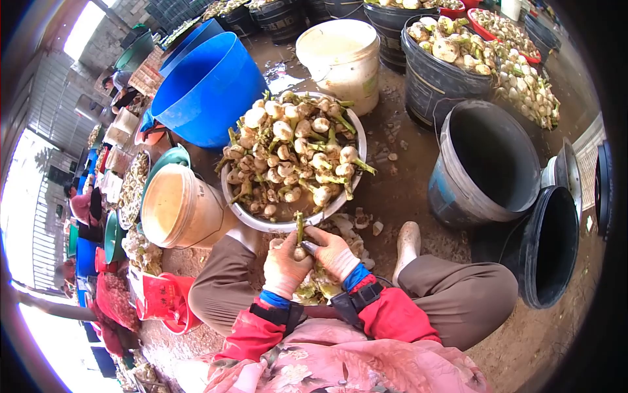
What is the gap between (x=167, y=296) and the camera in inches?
21.49

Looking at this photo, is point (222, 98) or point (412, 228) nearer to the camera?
point (412, 228)

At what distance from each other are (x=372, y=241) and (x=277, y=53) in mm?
1686

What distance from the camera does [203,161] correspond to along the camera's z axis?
44.60 inches

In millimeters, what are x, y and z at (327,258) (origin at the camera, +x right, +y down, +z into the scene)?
(41, 127, 366)

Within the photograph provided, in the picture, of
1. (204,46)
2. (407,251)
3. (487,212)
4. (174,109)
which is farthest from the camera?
(204,46)

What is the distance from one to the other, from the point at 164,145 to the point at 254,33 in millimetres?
1304

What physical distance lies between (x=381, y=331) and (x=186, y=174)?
69.3 centimetres

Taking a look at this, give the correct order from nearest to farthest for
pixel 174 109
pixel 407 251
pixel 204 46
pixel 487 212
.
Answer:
pixel 487 212 < pixel 407 251 < pixel 174 109 < pixel 204 46

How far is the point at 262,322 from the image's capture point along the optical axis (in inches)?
11.89

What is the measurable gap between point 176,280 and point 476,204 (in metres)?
0.964

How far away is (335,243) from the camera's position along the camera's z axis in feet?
1.264

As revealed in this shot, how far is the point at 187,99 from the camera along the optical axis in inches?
25.19

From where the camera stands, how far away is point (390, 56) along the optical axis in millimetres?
766

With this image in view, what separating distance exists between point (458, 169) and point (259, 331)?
514 millimetres

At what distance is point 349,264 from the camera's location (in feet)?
1.166

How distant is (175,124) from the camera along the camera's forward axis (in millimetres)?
745

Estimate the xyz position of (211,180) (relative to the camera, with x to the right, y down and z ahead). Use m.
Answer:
(-0.588, -0.068, 1.153)

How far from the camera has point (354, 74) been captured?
1.995ft

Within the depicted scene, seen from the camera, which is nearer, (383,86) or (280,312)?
(280,312)

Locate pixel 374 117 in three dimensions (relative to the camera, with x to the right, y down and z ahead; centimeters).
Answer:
(31.1, -33.5, 83.4)

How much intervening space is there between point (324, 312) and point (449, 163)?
0.495 meters

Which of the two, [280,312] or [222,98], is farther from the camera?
[222,98]
